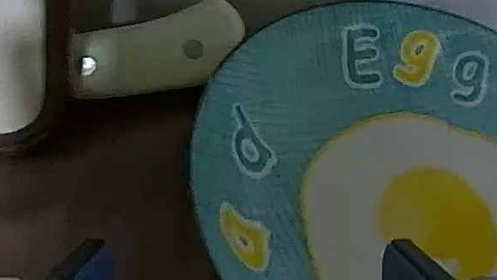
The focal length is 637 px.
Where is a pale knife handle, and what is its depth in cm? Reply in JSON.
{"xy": [148, 53], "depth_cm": 23.5}
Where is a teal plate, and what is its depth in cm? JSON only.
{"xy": [278, 164], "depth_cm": 23.2}
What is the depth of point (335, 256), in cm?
21.2
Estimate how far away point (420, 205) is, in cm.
23.4
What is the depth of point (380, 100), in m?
0.27
